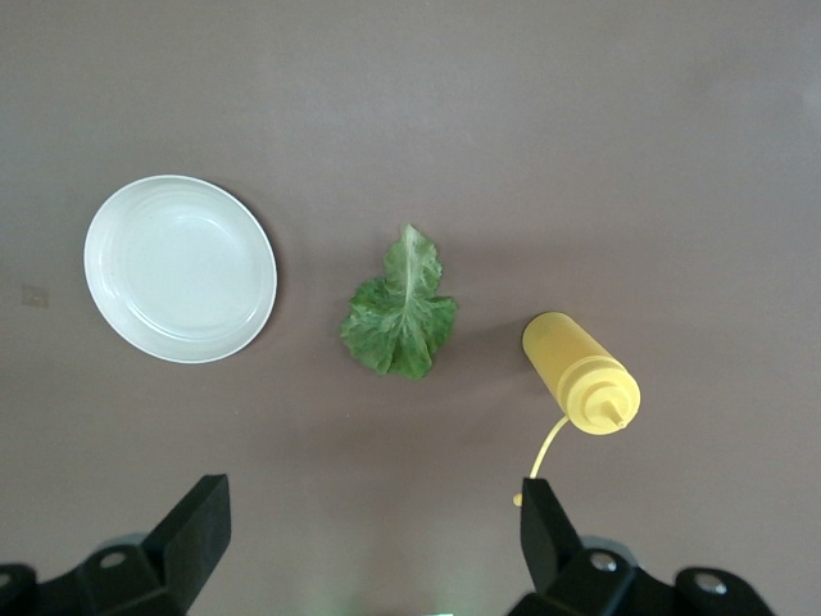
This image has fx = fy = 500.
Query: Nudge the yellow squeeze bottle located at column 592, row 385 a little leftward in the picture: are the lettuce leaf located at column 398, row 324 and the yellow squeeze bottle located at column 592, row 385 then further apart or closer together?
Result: closer together
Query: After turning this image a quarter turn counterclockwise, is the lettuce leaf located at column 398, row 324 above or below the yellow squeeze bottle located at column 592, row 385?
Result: below
